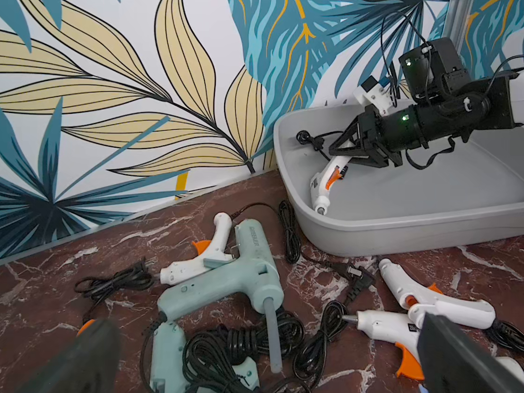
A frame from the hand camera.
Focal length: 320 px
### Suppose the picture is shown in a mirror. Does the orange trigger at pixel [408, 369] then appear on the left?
yes

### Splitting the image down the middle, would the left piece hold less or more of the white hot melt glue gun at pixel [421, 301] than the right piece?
less

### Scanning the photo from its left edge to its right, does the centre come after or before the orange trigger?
before

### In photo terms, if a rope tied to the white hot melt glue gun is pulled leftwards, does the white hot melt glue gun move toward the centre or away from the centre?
toward the centre

